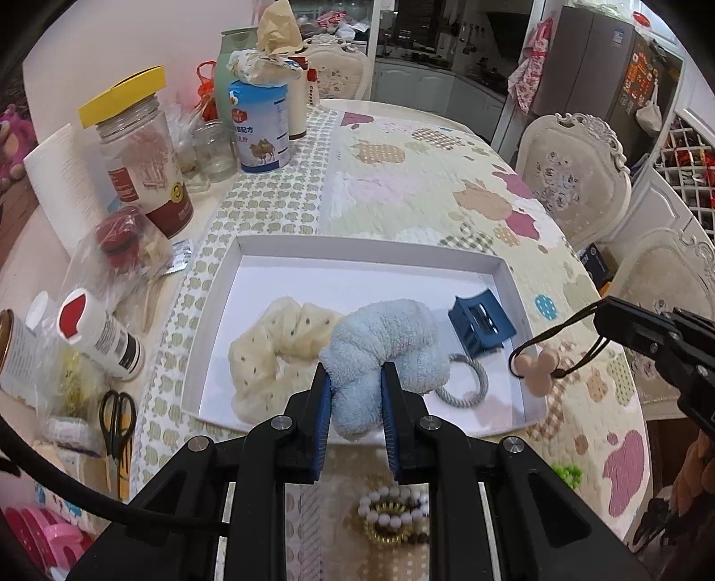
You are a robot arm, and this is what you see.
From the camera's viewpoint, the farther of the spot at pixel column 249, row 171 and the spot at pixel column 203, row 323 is the spot at pixel column 249, row 171.
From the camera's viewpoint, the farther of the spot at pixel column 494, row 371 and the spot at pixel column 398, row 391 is the spot at pixel column 494, row 371.
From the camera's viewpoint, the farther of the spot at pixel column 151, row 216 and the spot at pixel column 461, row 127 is the spot at pixel column 461, row 127.
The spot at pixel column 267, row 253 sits 12.6 inches from the camera.
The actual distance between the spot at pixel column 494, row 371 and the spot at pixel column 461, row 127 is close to 31.0 inches.
